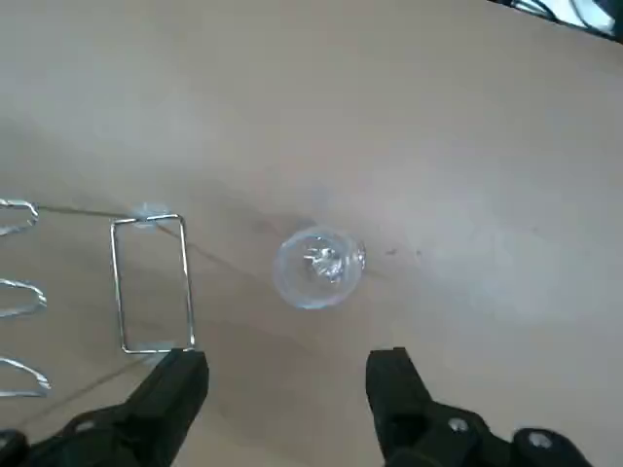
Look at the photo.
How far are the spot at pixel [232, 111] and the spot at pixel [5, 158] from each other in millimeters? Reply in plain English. Estimated: 393 millimetres.
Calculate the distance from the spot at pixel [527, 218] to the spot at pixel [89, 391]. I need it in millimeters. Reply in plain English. That's roughly 675 millimetres.
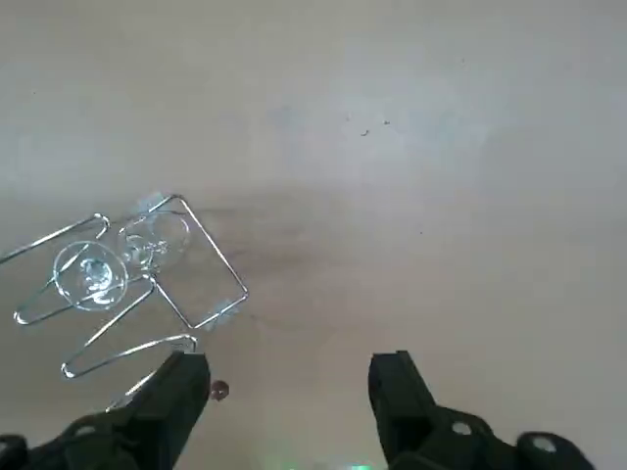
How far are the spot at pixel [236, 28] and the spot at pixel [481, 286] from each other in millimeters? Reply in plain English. Estimated: 547 millimetres.
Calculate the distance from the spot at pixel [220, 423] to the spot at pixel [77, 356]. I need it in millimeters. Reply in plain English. That's roughly 270 millimetres.
